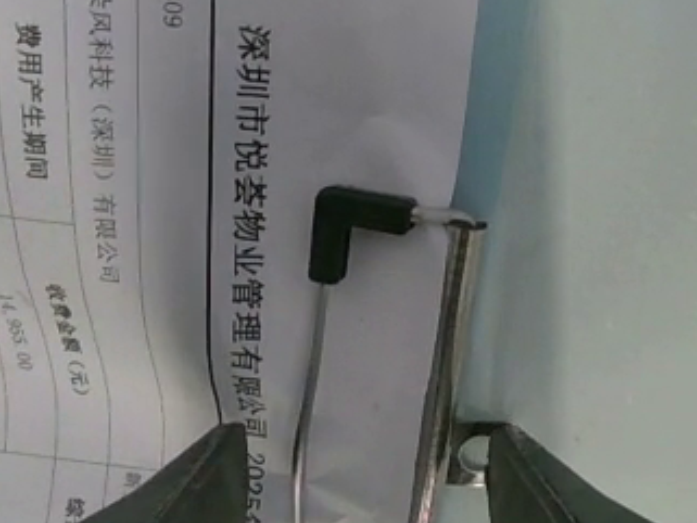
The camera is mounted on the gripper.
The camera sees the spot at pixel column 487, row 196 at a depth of 14.4 centimeters.
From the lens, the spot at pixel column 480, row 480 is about 15.9 centimeters away.
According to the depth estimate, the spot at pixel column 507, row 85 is 13.8 centimeters from the camera.
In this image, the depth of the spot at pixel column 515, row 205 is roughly 14.3 centimeters.
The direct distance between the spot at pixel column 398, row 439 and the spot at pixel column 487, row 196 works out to 4.9 centimeters.
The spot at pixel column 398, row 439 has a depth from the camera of 15.9 centimeters.
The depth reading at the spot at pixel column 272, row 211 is 15.0 centimeters.
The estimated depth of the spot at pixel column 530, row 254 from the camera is 14.5 centimeters.
